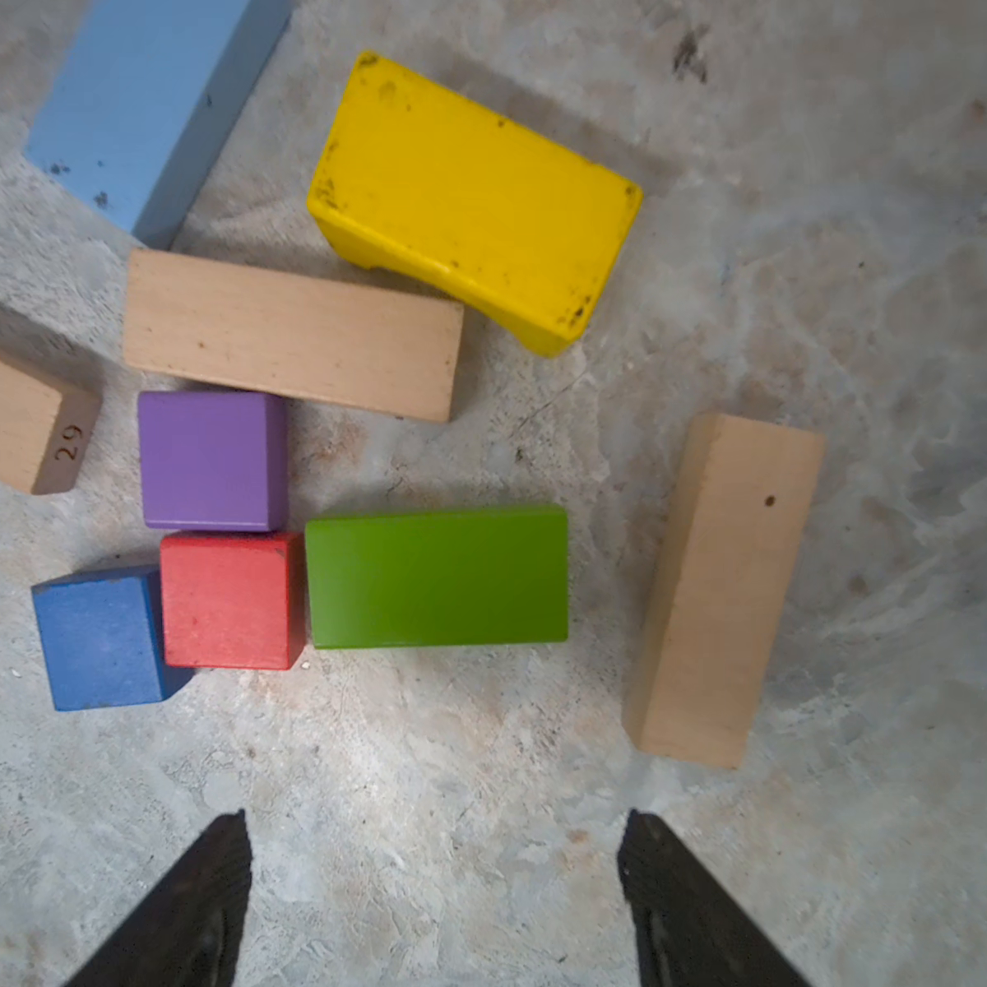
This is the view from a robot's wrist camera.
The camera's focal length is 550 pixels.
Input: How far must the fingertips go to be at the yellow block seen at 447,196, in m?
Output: 0.110 metres
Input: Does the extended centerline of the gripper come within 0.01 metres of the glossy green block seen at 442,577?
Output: no
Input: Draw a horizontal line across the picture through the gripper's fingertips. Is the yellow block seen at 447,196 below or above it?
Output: above
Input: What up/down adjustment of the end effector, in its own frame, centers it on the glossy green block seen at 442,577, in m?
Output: 0.021 metres up
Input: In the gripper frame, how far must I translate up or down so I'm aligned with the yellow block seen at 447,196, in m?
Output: 0.093 metres up
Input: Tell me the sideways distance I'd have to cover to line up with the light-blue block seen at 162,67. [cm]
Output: 5.5 centimetres left
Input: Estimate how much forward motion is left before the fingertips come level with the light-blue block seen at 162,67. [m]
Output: 0.083 metres
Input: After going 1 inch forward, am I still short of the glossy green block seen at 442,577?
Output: yes
